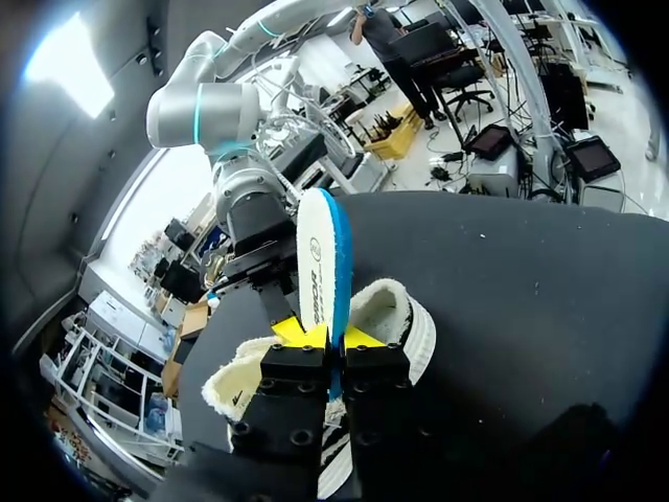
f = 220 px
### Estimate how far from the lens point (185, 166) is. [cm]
349.3 cm.

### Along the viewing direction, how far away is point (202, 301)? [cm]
135.0 cm.

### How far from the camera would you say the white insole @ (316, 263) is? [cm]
11.2 cm.

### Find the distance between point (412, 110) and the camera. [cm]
209.8 cm.

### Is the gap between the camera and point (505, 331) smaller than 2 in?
No.

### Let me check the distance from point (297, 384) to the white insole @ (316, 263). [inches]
2.4 in.

